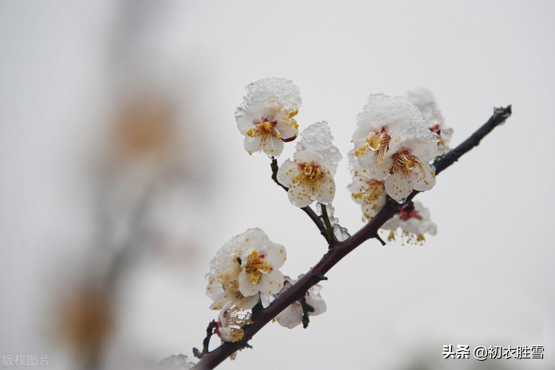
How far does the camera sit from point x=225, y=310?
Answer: 21.0 centimetres
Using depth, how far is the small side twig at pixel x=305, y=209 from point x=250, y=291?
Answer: 3.9 centimetres
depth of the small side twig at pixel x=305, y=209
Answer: 21.5 centimetres
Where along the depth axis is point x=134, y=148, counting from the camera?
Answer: 24.0 centimetres
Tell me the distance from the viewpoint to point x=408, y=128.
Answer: 20.7 centimetres
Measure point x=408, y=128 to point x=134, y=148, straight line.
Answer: 11.6 centimetres
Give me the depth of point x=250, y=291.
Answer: 20.1 centimetres
